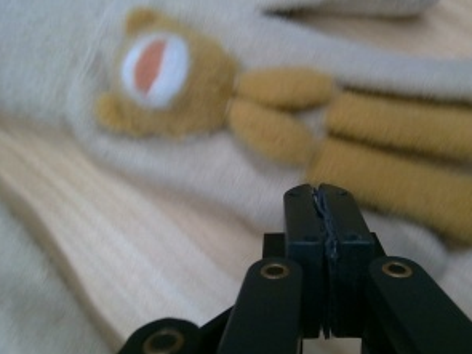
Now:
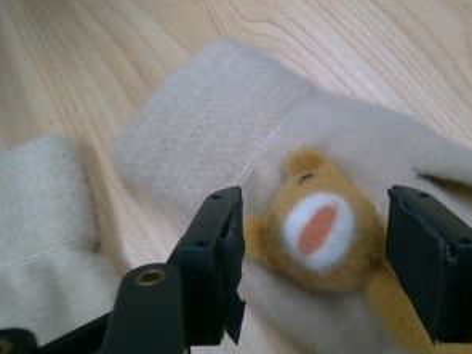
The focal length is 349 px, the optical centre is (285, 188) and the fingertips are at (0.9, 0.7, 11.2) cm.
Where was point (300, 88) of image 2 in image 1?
out of view
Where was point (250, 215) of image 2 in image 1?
[104, 92]
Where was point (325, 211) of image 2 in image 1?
[153, 44]
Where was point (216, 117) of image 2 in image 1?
[44, 9]
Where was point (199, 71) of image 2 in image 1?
out of view
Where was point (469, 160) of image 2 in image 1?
out of view
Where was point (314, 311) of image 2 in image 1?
[187, 159]
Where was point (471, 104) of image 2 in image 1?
out of view
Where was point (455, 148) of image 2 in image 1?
out of view
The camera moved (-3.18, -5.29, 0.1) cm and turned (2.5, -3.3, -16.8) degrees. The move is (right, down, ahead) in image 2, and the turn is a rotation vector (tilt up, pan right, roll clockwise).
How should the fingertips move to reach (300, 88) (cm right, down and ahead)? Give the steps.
In image 1: out of view, so can't triangulate
Depth ≈ 14.1 cm
Right of the camera = (x − centre x) × depth / focal length = (300 − 285) × 14.1 / 349 = 0.6 cm
Down from the camera = (y − centre y) × depth / focal length = (88 − 188) × 14.1 / 349 = -4.0 cm
Offset = (right, down, depth) − fingertips = (0.6, -4.0, 14.1) − (0.9, 0.7, 11.2) = (-0.3, -4.7, 2.9) cm
Between the fingers? no
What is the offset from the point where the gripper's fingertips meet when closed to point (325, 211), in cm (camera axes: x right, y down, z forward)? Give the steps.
In image 1: (153, 44)
Lens distortion: small
Corrected for the turn = (153, 44) rotated by (-2.5, 3.3, 16.8) degrees = (220, 36)
Disparity in y = 36 − 211 = -175 px
Pixels from centre = 36 − 188 = -152 px
Depth = (focal length × move down − pixels from centre × move ahead) / disparity = (349 × (-5.29) − (-152) × 0.1) / (-175) = (-1846.21 − (-15.2)) / (-175) = -1831.01 / (-175) = 10.5 cm
Right of the camera = (x − centre x) × depth / focal length = (325 − 285) × 10.5 / 349 = 1.2 cm
Down from the camera = (y − centre y) × depth / focal length = (211 − 188) × 10.5 / 349 = 0.7 cm
Offset = (right, down, depth) − fingertips = (1.2, 0.7, 10.5) − (0.9, 0.7, 11.2) = (0.3, 0.0, -0.7) cm
Between the fingers? yes
